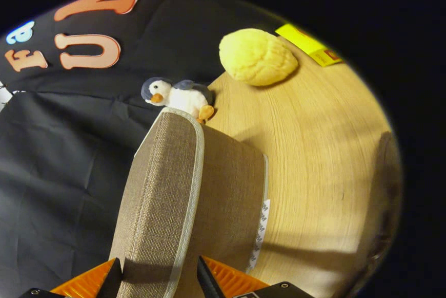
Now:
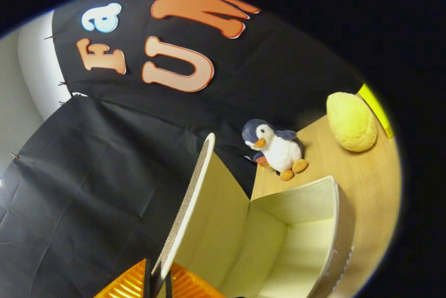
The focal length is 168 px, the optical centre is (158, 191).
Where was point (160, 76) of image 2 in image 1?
[77, 61]
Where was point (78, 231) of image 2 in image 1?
[37, 215]
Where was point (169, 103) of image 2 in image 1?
[93, 80]
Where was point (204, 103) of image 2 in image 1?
[126, 73]
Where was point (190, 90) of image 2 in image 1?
[107, 66]
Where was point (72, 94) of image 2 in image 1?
[13, 93]
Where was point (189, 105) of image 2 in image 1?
[113, 78]
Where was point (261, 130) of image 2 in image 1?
[154, 86]
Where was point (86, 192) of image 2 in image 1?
[36, 178]
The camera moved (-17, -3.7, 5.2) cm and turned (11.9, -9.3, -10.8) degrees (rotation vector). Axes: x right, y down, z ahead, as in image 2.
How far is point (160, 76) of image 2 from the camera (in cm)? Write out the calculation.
Match in image 1: (77, 61)
Lens distortion: too large to triangulate
Estimated depth ≈ 59.4 cm
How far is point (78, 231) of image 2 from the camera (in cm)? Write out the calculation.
Match in image 1: (37, 215)
Lens distortion: too large to triangulate
Estimated depth ≈ 76.0 cm
